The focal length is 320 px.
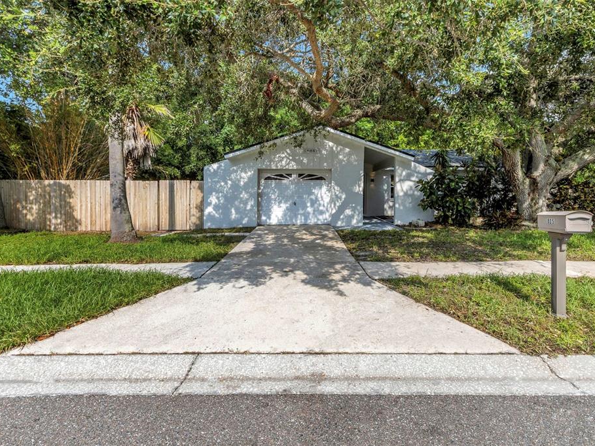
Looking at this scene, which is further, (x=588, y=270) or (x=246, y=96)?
(x=246, y=96)

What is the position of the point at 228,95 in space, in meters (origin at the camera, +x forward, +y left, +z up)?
(8.26, 1.80, 3.32)

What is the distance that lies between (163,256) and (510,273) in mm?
6490

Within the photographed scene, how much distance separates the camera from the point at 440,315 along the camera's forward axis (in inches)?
150

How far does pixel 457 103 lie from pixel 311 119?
16.7 feet

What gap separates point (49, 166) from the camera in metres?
12.2

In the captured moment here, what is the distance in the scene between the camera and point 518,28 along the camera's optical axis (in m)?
4.67

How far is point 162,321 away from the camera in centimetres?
362

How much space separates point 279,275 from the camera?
5457 millimetres

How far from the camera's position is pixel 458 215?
11.9 m

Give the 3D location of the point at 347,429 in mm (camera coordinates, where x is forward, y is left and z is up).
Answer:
(2058, -315, -1323)

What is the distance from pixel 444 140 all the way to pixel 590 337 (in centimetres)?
486

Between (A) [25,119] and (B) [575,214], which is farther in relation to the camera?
(A) [25,119]

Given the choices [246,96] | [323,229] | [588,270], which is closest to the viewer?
[588,270]

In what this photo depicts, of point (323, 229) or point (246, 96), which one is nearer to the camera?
point (246, 96)

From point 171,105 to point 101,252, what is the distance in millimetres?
4216

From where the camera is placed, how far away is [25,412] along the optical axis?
215 centimetres

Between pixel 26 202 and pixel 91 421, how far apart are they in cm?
1308

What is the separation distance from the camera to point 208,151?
20401 millimetres

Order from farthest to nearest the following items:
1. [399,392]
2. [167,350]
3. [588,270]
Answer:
[588,270]
[167,350]
[399,392]

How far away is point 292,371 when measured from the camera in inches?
106

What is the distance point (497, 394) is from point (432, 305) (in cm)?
169

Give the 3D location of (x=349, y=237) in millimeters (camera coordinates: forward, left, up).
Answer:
(9490, -1531, -434)
